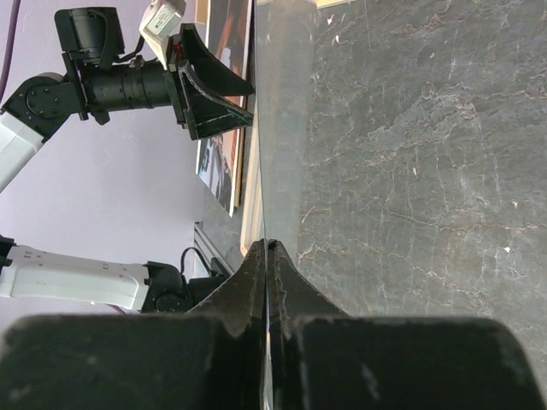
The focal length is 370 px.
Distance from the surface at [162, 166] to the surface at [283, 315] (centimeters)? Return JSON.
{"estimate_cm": 85.8}
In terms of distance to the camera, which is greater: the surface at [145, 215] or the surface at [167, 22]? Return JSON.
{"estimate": "surface at [145, 215]"}
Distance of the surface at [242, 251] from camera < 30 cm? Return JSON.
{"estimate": false}
